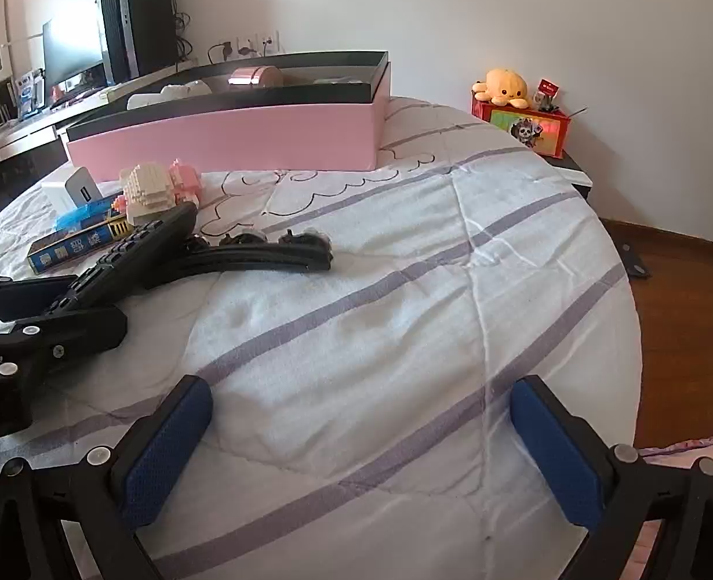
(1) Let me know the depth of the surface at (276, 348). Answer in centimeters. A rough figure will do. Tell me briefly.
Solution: It's roughly 12cm from the lens.
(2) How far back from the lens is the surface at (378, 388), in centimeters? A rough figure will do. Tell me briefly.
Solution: It's 10cm away.
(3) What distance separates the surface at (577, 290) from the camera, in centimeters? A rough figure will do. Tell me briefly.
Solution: The depth is 13cm.
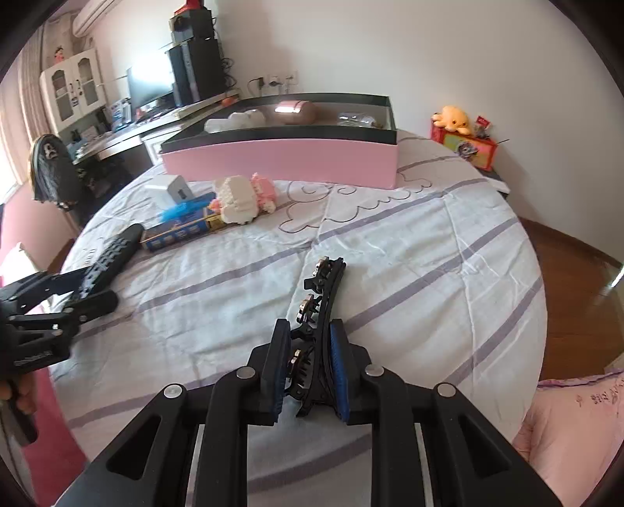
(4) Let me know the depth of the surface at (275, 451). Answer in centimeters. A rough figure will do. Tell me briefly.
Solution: It's roughly 8cm from the lens.
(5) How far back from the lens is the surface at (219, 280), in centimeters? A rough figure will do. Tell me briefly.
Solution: It's 15cm away.
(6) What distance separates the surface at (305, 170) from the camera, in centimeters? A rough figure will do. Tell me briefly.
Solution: The depth is 22cm.
